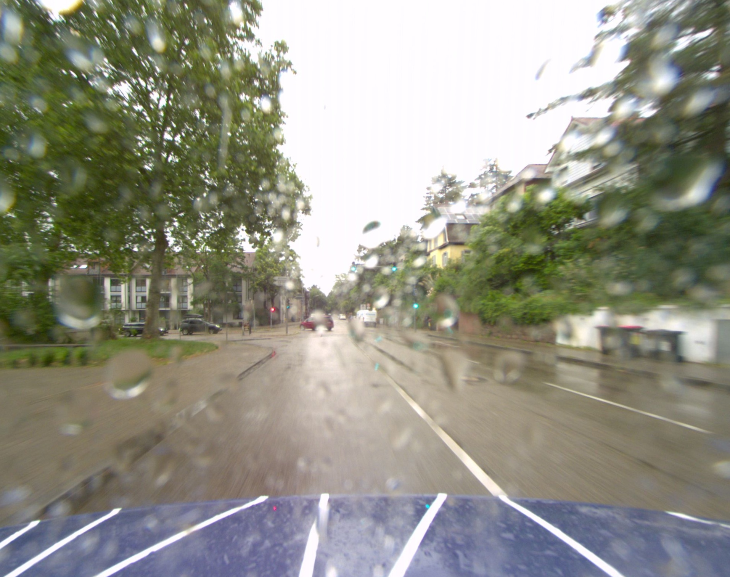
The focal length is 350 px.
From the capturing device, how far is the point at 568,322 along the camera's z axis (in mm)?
16110

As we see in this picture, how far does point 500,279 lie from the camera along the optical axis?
32163 millimetres

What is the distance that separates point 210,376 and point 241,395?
2392mm

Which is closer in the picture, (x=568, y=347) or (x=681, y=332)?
(x=681, y=332)

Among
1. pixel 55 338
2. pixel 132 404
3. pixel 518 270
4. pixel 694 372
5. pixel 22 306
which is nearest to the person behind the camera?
pixel 132 404

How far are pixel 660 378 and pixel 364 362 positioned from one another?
305 inches

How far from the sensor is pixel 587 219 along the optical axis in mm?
24323

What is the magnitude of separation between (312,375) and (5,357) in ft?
36.2

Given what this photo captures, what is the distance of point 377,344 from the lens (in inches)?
714

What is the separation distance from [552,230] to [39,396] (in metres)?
28.4

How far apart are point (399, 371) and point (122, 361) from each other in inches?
343

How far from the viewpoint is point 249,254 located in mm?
60811

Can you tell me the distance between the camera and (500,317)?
20752 mm

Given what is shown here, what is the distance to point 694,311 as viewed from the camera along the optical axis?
36.8 feet

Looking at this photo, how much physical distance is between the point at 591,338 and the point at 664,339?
342 cm

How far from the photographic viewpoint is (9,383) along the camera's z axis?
7295 mm

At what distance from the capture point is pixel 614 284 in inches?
647

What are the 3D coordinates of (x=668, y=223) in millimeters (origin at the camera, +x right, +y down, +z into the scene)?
(9327, -1951, 12296)

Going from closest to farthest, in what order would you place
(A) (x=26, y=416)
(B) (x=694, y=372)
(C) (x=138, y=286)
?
(A) (x=26, y=416), (B) (x=694, y=372), (C) (x=138, y=286)

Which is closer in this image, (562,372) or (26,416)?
(26,416)

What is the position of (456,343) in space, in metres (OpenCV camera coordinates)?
(5.11, 3.24, 20.54)

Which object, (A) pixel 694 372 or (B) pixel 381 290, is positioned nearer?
(A) pixel 694 372

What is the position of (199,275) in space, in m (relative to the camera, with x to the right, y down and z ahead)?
(-25.83, -2.10, 51.57)
